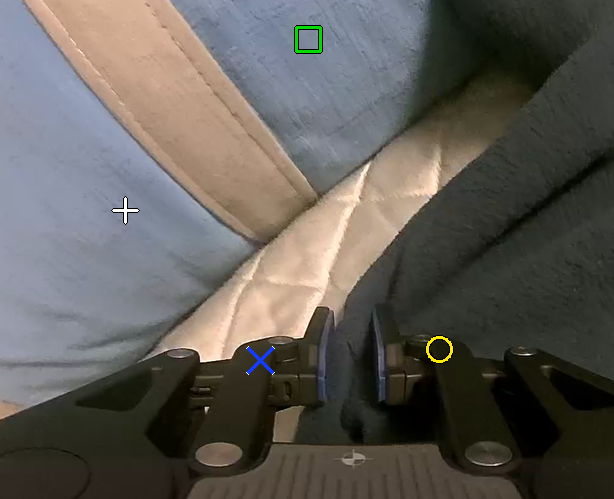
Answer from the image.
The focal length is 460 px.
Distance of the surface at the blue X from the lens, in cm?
9.8 centimetres.

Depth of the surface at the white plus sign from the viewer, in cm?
19.1 centimetres.

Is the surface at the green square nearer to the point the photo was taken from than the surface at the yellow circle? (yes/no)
No.

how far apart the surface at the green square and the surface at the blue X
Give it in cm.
13.7 centimetres.

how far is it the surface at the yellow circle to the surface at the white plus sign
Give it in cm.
15.0 centimetres.

